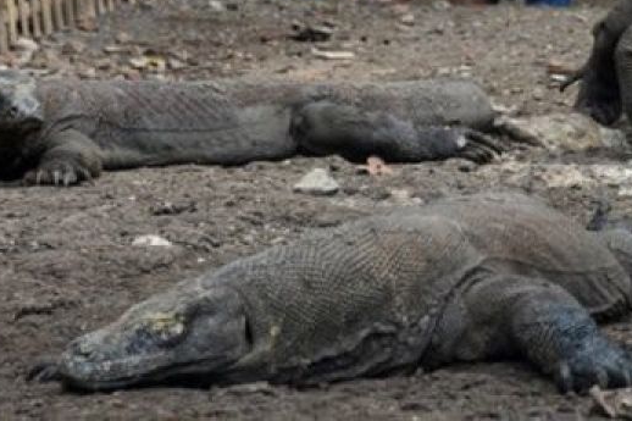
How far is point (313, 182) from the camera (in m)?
14.008
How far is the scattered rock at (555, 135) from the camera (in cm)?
1553.9
